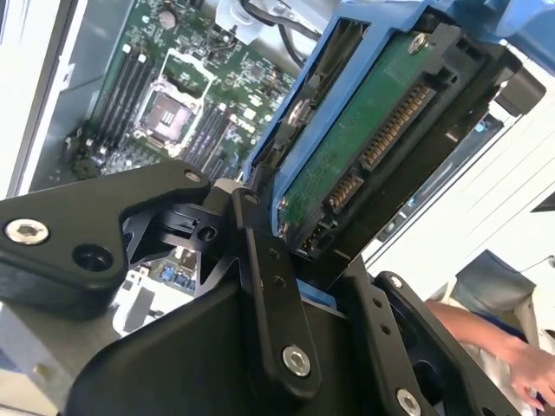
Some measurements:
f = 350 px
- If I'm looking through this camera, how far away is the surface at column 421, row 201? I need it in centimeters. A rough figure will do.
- 41 centimeters.
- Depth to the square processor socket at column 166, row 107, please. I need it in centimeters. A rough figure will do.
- 48 centimeters.
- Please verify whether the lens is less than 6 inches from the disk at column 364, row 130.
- Yep.
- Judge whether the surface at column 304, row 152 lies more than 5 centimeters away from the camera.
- Yep.
